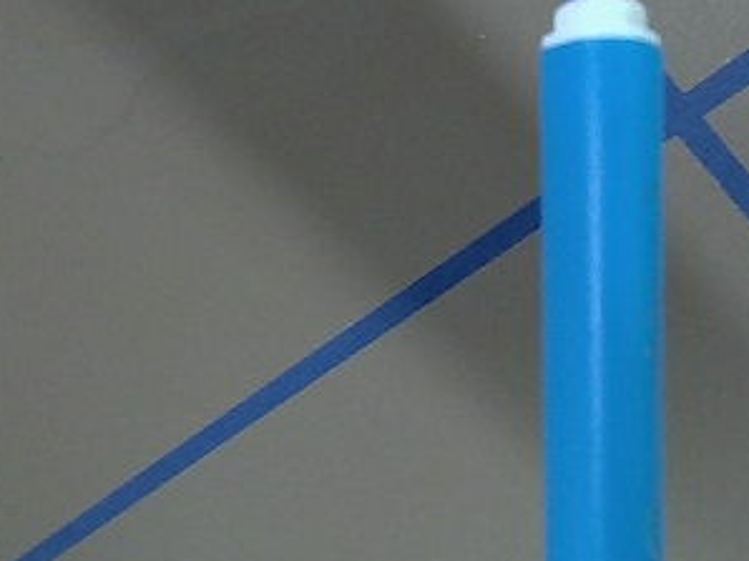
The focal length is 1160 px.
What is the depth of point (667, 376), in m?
0.42
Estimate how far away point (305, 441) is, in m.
0.45
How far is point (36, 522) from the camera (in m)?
0.49
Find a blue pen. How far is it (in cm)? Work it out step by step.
Pixel: (601, 51)
Opposite edges: (545, 438), (658, 437)
Size in the image = sqrt((658 - 545)^2 + (438 - 437)^2) = 113 px
Real size: about 1.3 cm
Distance = focal length * real size / size in the image = 1160 * 1.3 / 113 = 13.3 cm
